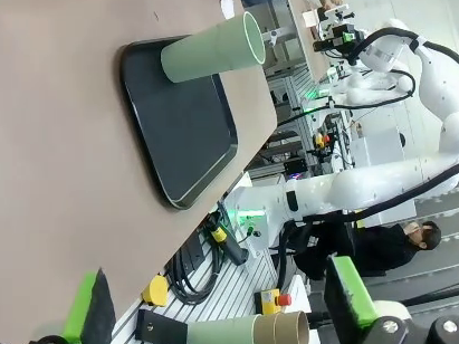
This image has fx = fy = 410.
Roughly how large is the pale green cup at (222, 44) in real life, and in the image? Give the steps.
True size ≈ 17.0 cm
Endpoints: (160, 59), (261, 36)
Size in the image = √((261 - 160)² + (59 - 36)²) = 104 px
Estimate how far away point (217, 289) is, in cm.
95.4
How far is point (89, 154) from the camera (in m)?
0.459
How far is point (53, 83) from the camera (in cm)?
42.6
